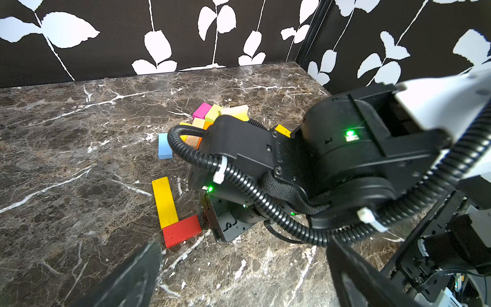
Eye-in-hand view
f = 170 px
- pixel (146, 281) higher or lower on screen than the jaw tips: lower
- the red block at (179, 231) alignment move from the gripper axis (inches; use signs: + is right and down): [-4, 6]
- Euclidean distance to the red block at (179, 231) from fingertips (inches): 9
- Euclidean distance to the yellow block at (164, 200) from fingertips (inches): 11
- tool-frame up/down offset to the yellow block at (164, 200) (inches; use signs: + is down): 5
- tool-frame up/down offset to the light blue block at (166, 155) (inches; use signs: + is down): 4
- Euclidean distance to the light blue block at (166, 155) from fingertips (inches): 13
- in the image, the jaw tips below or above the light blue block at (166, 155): below
